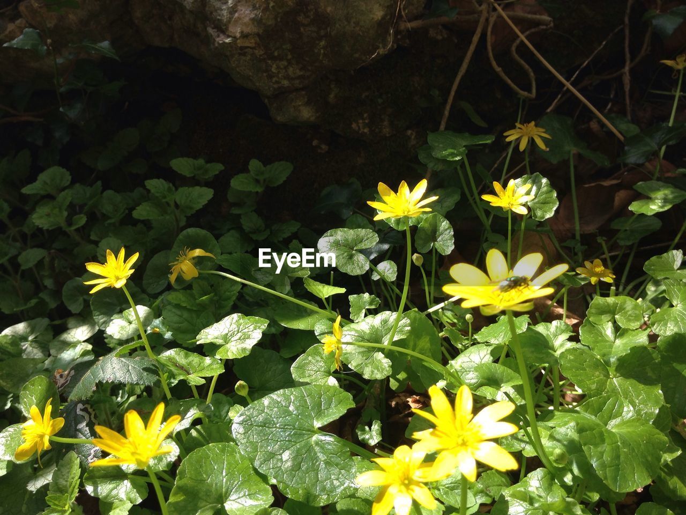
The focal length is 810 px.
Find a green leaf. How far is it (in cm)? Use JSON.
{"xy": [300, 441], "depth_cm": 27.6}
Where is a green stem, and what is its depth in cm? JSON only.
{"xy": [527, 392], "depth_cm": 25.2}
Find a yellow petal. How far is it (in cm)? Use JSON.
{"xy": [468, 274], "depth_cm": 24.7}
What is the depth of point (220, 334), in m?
0.329
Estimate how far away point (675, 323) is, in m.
0.309
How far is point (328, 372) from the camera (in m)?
0.315
